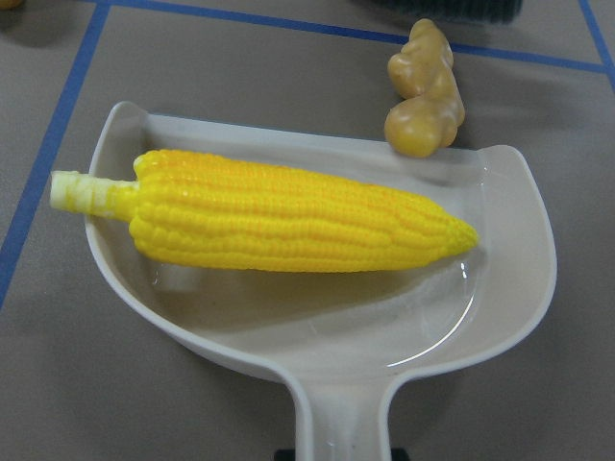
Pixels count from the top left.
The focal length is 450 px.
> Is the yellow corn cob's width under 2 cm? Yes or no?
No.
> Tell me how long the yellow corn cob is, end to end. A rough figure will do.
Roughly 21 cm.
> What depth would a depth sensor at the camera report for the yellow corn cob? A rough figure will do.
Roughly 18 cm.
